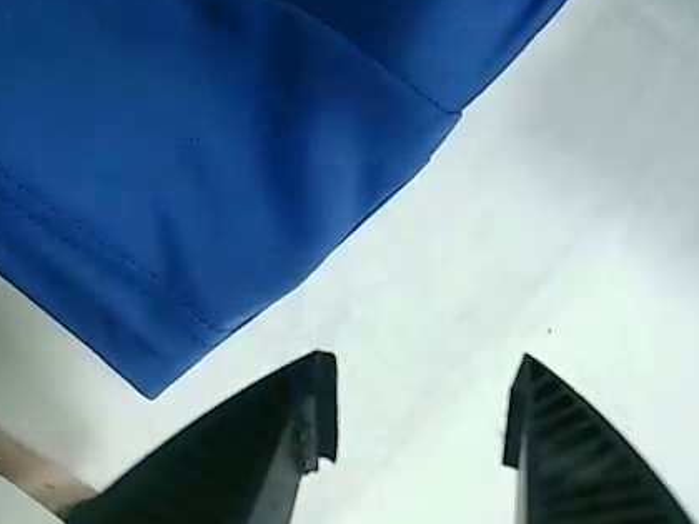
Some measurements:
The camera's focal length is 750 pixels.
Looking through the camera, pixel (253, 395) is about 12 cm away.
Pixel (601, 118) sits 19 cm from the camera.
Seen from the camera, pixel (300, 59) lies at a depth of 18 cm.
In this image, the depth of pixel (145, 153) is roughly 19 cm.
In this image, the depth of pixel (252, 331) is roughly 21 cm.
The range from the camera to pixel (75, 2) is 18 cm.
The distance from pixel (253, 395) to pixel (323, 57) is 9 cm.
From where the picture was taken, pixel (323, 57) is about 18 cm away.
